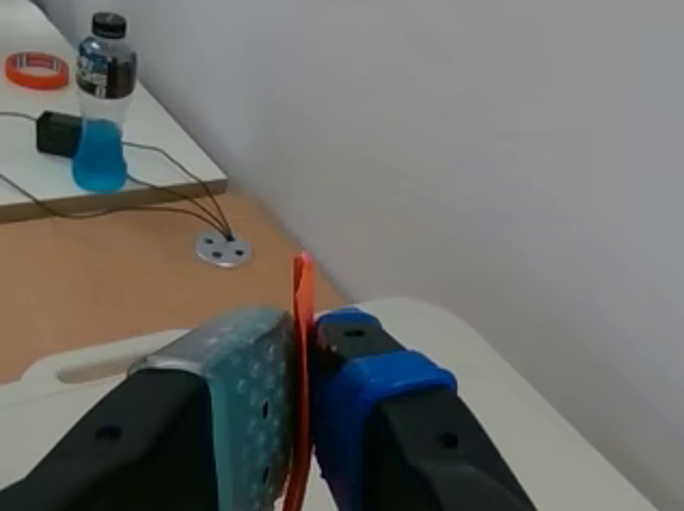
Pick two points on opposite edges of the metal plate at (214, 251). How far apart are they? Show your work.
Real span ~ 7.3 cm
Edges: (194, 244), (251, 256)
Span in pixels = sqrt((251 - 194)**2 + (256 - 244)**2) = 58 px
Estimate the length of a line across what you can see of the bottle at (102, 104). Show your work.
Real span ~ 22.6 cm
Edges: (95, 191), (111, 13)
Span in pixels = sqrt((111 - 95)**2 + (191 - 13)**2) = 179 px
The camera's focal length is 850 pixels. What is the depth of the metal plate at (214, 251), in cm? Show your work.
Depth = focal length * real span / span in pixels = 850 * 7.3 / 58 = 107.0 cm
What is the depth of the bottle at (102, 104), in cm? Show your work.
Depth = focal length * real span / span in pixels = 850 * 22.6 / 179 = 107.3 cm
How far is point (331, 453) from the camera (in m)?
0.118
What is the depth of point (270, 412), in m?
0.120
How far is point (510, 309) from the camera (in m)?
0.858
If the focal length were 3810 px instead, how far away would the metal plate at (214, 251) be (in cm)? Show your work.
Depth = focal length * real span / span in pixels = 3810 * 7.3 / 58 = 479.5 cm
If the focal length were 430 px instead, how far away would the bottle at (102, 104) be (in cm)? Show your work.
Depth = focal length * real span / span in pixels = 430 * 22.6 / 179 = 54.3 cm
